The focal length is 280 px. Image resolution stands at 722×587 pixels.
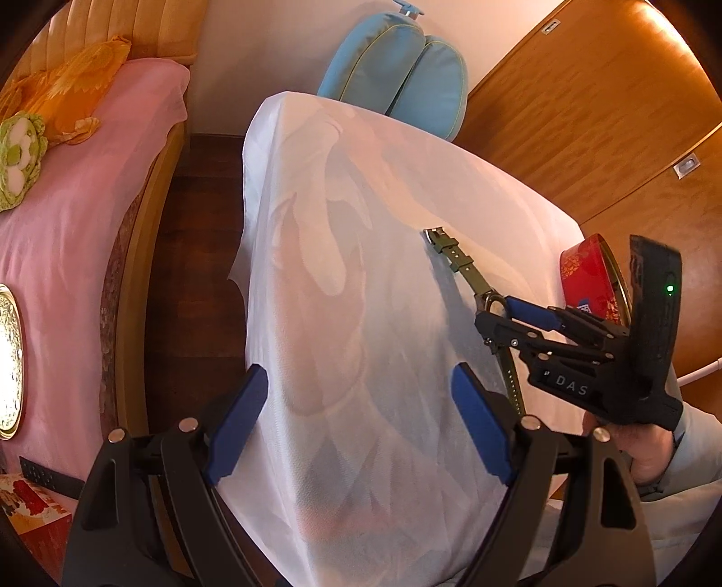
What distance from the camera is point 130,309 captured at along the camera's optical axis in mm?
485

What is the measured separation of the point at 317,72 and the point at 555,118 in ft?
2.77

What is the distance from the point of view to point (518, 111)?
27.93 inches

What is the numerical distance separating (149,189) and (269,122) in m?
0.59

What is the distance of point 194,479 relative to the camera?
0.05 meters

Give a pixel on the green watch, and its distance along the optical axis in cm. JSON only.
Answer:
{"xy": [455, 257], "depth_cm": 22.5}

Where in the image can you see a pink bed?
[80, 226]

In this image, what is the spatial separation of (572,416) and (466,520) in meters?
0.23

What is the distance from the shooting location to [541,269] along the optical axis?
0.33 meters

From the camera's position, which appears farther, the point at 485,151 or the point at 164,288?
the point at 485,151

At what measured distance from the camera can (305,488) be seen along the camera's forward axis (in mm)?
125

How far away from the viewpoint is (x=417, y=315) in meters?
0.20

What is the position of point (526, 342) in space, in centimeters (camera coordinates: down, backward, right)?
(3.1, -15.7, 11.1)

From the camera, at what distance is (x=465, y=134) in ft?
3.15

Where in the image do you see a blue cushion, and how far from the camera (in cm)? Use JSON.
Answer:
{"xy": [397, 76], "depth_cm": 53.2}

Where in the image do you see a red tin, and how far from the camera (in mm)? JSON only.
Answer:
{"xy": [582, 271], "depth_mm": 326}

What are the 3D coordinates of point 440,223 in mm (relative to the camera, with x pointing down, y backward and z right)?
(-70, -254, 79)

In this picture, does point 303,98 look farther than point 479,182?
No

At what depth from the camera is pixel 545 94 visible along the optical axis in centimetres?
58.7

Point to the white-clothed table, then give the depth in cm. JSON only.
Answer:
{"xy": [362, 226], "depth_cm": 20.8}

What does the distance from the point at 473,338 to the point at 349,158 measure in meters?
0.20

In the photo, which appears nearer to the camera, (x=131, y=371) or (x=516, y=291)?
(x=516, y=291)
